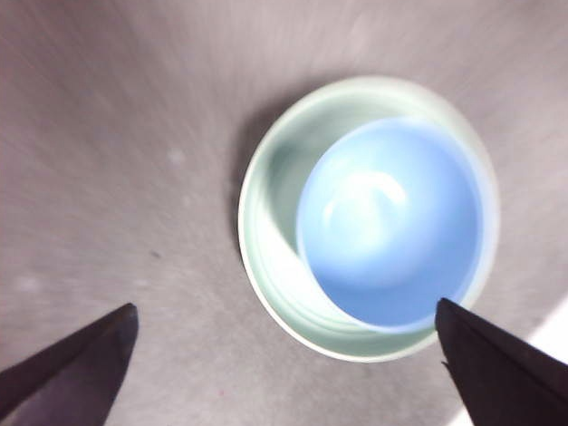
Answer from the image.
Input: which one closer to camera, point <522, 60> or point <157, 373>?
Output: point <157, 373>
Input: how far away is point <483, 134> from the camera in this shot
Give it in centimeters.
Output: 33.6
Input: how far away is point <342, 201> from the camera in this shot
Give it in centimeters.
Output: 30.4
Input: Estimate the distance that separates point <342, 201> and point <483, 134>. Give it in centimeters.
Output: 13.5
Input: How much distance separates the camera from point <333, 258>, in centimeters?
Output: 29.9
